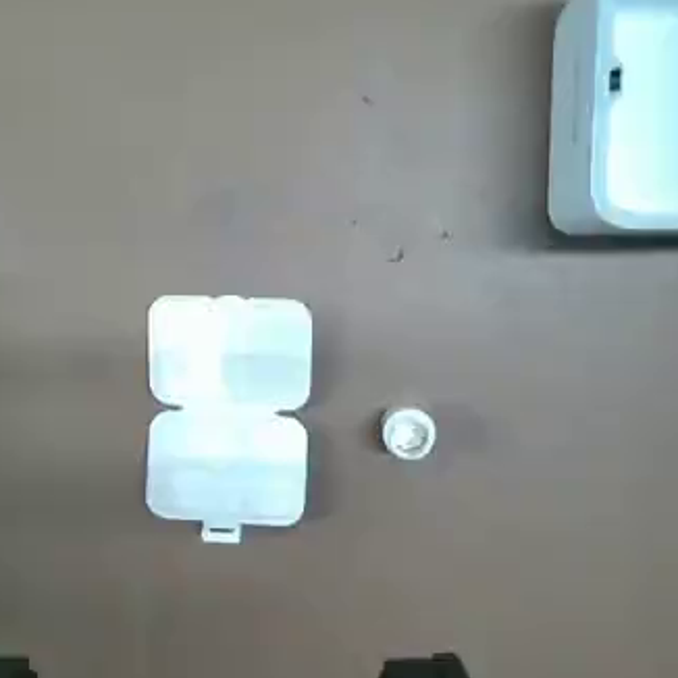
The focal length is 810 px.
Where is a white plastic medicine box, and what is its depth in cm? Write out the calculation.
Pixel: (227, 358)
Edge pixels: (227, 542), (230, 298)
Apparent span = sqrt((230 - 227)**2 + (542 - 298)**2) = 244 px
True span ~ 16.4 cm
Depth = focal length * true span / apparent span = 810 * 16.4 / 244 = 54.4 cm
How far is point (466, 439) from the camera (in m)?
0.553
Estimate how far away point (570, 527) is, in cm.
55.5
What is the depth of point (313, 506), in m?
0.572
